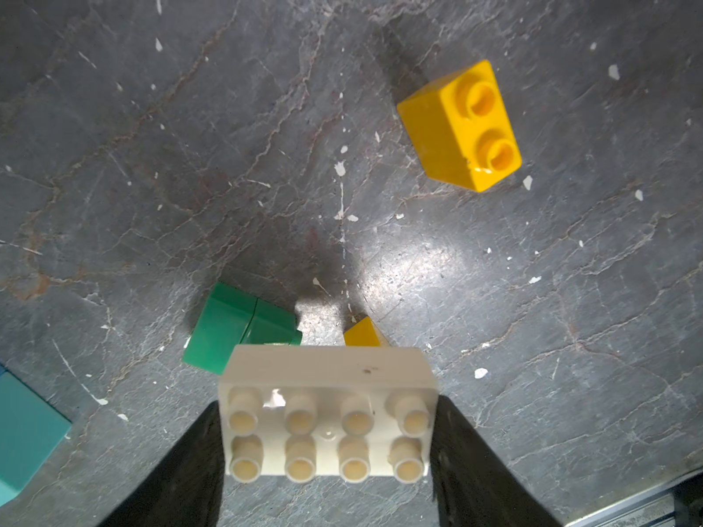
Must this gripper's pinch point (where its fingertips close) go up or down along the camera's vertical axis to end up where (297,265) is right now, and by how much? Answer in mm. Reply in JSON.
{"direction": "up", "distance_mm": 46}

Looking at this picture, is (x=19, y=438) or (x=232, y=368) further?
(x=19, y=438)

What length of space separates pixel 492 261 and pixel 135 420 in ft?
0.629

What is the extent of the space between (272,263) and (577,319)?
0.163 m

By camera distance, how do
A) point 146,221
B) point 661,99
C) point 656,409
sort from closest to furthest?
1. point 146,221
2. point 661,99
3. point 656,409

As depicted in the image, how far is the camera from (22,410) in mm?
122

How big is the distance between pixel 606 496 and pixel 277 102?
0.321 metres

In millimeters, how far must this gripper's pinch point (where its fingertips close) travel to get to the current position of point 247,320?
48

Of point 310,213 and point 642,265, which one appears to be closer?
point 310,213

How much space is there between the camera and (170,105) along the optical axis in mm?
100

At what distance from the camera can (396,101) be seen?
0.375 ft

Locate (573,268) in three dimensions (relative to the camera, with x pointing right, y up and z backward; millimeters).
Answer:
(110, -2, -157)

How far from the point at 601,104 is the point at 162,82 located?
175 mm

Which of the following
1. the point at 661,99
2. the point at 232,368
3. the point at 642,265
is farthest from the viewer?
the point at 642,265

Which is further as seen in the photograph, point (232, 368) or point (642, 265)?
point (642, 265)

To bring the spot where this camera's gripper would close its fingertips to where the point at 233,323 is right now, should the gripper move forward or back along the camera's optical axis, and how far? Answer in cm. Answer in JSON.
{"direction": "forward", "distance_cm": 1.9}

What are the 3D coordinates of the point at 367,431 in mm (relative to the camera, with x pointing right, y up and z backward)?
(4, -44, -86)

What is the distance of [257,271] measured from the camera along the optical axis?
5.03 inches

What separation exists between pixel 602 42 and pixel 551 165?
45mm

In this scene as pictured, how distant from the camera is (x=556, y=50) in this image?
11.9cm

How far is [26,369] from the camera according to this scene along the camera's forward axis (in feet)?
0.406

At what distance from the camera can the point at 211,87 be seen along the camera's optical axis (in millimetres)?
100

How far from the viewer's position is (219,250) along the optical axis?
0.121 m

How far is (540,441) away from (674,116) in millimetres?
176

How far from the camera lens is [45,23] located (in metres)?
0.085

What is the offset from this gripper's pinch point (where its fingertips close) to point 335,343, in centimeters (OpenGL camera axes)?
(-0.1, 1.0, -5.1)

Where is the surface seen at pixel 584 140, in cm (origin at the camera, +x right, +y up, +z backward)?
(10.0, 5.0, -13.4)
